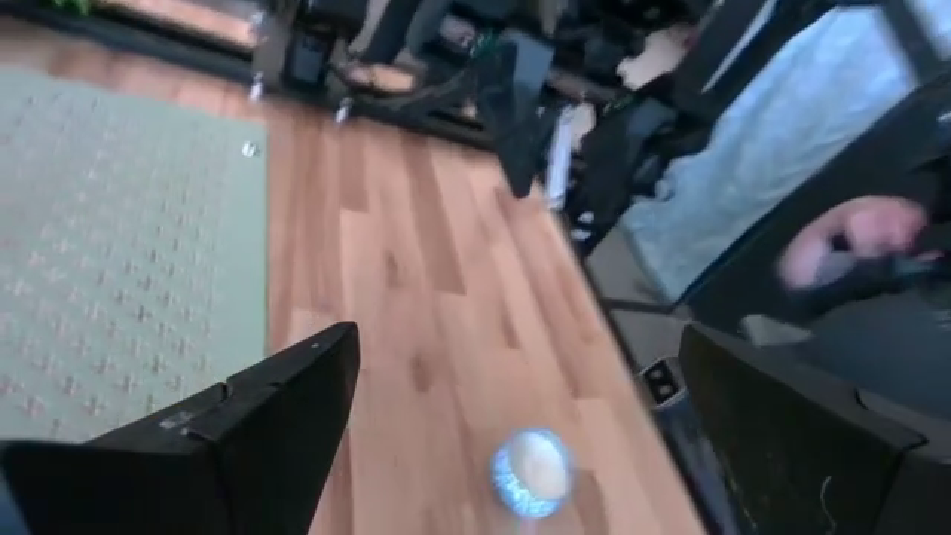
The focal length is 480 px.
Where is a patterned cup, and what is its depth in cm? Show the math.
Location: (532, 467)
Endpoints: (504, 443), (562, 501)
Span in the image = √((562 - 504)² + (501 - 443)²) = 82 px
Actual span ≈ 5.9 cm
Depth = focal length × actual span / span in the image = 480 × 5.9 / 82 = 34.5 cm
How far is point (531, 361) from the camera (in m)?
0.488
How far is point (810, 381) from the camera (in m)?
0.077
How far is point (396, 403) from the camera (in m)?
0.388
